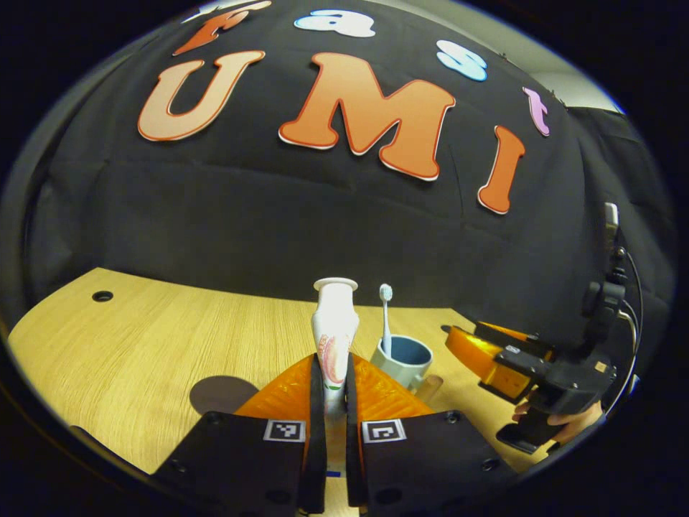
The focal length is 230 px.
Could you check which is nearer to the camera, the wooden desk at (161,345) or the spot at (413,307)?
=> the wooden desk at (161,345)
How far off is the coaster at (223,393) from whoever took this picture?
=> 8.8in
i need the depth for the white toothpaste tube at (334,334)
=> 5.1in
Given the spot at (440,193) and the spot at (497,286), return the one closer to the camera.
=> the spot at (440,193)
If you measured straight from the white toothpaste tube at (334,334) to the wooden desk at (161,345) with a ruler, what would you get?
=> 13.2in
